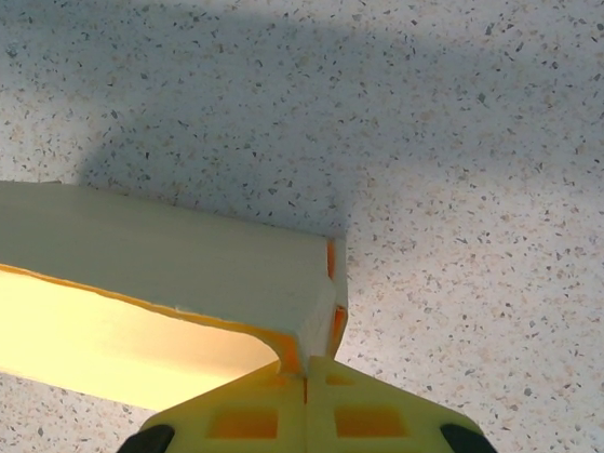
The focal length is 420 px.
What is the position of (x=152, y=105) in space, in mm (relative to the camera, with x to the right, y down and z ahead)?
(-80, -65, 225)

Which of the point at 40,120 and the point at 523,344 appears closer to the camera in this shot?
the point at 523,344

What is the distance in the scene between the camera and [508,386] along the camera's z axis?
0.682ft

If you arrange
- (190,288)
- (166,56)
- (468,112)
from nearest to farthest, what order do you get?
1. (190,288)
2. (468,112)
3. (166,56)

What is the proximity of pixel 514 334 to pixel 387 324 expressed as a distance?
6.1 cm

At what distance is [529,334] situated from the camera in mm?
205

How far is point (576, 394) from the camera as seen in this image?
0.203 m

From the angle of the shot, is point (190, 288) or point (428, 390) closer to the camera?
point (190, 288)

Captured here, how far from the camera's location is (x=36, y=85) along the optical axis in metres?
0.234

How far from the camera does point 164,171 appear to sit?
22.6cm

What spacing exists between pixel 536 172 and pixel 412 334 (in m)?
0.098

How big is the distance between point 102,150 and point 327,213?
0.129m

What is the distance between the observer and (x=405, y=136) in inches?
8.13

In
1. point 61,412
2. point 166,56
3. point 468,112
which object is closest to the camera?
point 468,112

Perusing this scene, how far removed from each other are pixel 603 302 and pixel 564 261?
2.6 centimetres

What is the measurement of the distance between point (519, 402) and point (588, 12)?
0.611ft

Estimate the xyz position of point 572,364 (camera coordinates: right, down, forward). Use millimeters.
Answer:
(130, 66, 203)

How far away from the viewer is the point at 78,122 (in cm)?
23.2

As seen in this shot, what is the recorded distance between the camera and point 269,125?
8.51 inches

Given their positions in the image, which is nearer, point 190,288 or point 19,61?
point 190,288

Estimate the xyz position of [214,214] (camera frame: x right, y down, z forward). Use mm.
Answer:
(-46, -6, 223)

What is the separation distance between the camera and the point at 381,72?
0.206 m

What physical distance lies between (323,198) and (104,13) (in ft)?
0.511
